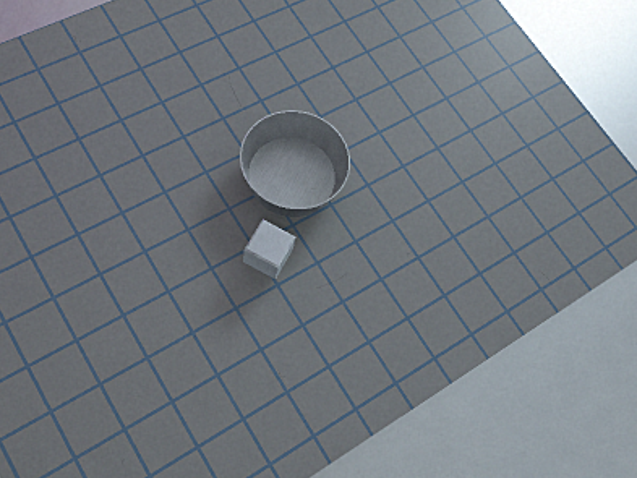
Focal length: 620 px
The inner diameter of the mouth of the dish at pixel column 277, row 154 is 3.2 in.
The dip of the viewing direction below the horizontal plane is 66 degrees.
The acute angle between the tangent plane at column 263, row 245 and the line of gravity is 89 degrees.
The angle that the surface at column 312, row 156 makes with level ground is 1 degree.
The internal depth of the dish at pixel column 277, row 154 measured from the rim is 1.0 in.
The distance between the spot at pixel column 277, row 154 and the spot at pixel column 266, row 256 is 3.9 in.
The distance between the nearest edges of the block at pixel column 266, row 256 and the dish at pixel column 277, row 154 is 0.5 in.
